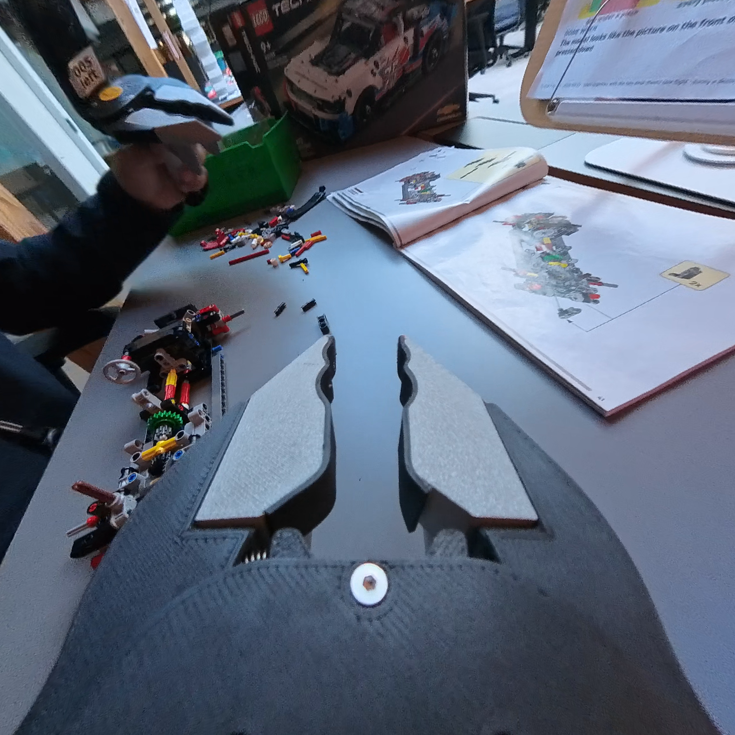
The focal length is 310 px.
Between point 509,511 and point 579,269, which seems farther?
point 579,269

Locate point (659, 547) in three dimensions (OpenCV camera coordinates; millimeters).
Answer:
(121, 74, 128)

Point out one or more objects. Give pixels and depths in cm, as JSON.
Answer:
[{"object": "printed sheet", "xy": [640, 56], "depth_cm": 24.7}, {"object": "green bin", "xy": [245, 173], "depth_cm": 55.0}, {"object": "set box", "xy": [358, 56], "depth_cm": 59.4}, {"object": "partly built brick model", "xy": [168, 383], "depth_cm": 26.0}, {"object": "booklet", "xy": [580, 278], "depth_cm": 23.9}]

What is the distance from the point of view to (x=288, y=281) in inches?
14.78

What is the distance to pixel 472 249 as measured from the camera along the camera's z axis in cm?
30.5

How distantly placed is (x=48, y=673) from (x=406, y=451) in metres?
0.235

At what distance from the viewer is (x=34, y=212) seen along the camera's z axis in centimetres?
350.3

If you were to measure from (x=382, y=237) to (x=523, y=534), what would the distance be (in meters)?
0.375

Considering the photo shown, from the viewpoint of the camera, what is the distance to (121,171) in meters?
0.373

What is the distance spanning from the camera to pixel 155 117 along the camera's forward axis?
1.048 ft

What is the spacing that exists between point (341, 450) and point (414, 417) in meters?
0.122

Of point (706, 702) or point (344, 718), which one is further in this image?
point (706, 702)

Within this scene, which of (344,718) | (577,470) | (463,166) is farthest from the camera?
(463,166)

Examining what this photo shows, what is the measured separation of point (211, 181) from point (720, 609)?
730 millimetres

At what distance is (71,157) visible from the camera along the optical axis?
12.184 feet

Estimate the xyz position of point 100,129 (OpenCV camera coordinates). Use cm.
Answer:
(-27.9, -24.9, 33.0)

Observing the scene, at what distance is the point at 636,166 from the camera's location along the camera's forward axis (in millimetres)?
326

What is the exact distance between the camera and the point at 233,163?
536mm
